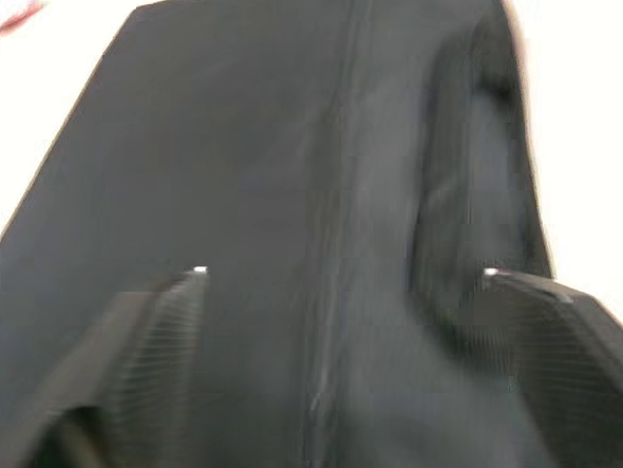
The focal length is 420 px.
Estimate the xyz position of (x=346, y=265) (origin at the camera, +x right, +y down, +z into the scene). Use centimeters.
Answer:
(1.6, 1.4, 19.2)

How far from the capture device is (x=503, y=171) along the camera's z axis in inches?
7.82

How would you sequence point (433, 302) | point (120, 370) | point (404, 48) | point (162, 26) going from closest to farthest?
point (120, 370)
point (433, 302)
point (404, 48)
point (162, 26)

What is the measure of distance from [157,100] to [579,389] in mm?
310

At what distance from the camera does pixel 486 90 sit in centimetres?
22.7

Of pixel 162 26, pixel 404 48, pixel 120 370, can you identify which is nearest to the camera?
pixel 120 370

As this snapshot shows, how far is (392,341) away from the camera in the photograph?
16.9 centimetres

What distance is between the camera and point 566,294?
0.252ft

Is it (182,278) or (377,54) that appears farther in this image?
(377,54)

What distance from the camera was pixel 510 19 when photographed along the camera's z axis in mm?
249

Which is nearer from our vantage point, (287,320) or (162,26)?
(287,320)

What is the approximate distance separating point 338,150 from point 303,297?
8.7 cm

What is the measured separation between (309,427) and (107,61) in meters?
0.340

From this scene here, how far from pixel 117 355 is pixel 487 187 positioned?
0.179 metres

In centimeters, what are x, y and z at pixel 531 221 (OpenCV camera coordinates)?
(9.7, -0.6, 18.4)

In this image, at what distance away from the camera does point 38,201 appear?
285 millimetres

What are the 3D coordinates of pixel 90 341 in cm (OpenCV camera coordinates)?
(-3.5, 1.7, 6.4)

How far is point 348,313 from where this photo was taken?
0.589 ft

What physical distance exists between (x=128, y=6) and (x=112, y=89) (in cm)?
12.6

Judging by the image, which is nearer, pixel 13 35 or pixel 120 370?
pixel 120 370

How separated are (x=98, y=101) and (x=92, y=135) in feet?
0.121

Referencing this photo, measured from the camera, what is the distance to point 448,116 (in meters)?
0.224

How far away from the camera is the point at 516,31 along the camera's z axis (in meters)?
0.243
